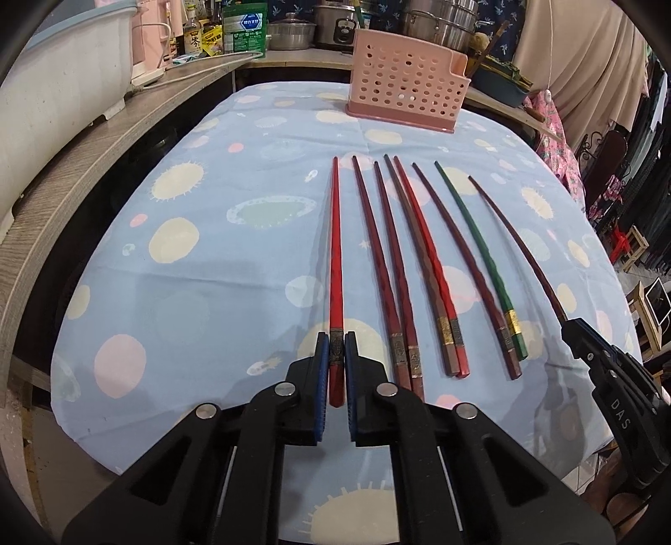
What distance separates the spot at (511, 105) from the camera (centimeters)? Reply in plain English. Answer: As far as I can tell, the spot at (511, 105) is 61.8 cm from the camera.
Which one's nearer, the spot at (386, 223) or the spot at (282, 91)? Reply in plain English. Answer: Depth-wise, of the spot at (386, 223) and the spot at (282, 91), the nearer is the spot at (386, 223).
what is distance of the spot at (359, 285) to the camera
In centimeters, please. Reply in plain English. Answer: The estimated depth of the spot at (359, 285) from the camera is 17.3 cm.
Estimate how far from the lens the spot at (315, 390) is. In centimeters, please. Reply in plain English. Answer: The camera sees the spot at (315, 390) at a depth of 7.6 cm.
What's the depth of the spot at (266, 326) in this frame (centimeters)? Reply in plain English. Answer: From the viewpoint of this photo, the spot at (266, 326) is 15.0 cm away.
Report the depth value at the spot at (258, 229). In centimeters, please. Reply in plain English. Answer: The range from the camera to the spot at (258, 229) is 19.3 cm.
